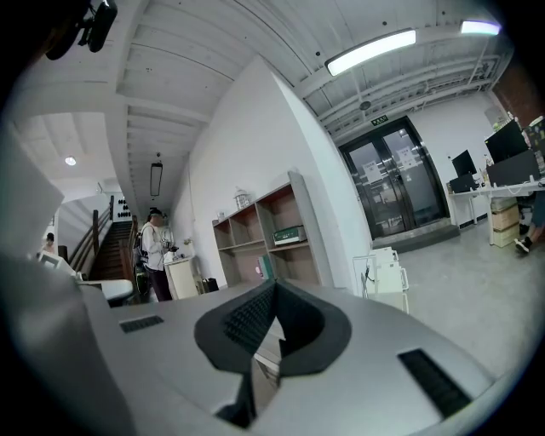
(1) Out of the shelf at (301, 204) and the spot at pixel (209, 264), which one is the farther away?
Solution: That would be the spot at pixel (209, 264).
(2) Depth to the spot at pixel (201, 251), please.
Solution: About 1.74 m from the camera.
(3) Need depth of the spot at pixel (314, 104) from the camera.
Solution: About 1.65 m from the camera.
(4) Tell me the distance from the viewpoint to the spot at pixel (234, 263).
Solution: Depth: 1.12 m.
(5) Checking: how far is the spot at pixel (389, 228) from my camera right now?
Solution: Close to 2.23 m.
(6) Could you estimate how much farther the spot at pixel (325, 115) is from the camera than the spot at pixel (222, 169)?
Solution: Roughly 0.61 m farther from the camera.
